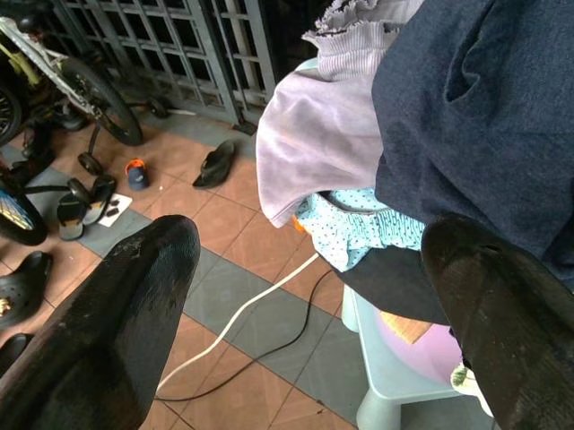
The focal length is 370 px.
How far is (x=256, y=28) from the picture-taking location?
103.5cm

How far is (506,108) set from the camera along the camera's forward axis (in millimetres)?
161

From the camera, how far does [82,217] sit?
118.2 cm

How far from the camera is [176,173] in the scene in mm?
1239

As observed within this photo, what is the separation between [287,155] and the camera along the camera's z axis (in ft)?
1.040

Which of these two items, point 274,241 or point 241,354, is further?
point 274,241

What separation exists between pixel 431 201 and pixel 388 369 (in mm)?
402

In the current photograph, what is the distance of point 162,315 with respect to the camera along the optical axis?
76 mm

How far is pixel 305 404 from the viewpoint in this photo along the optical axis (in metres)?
0.800

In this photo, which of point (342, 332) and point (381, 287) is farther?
point (342, 332)

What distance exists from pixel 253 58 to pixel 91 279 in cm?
117.4

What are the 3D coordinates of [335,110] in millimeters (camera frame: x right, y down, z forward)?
(34, -80, 278)

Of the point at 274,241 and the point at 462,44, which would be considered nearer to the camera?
the point at 462,44

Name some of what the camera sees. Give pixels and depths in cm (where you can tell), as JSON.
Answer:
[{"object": "white cable", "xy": [232, 321]}, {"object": "turquoise dotted cloth", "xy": [359, 233], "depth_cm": 27.9}]

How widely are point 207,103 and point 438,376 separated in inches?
46.44

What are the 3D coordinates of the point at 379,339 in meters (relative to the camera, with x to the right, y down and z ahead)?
(0.138, 0.197, 0.561)

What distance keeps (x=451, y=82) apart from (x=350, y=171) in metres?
0.114

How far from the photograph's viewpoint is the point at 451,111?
17.8 centimetres
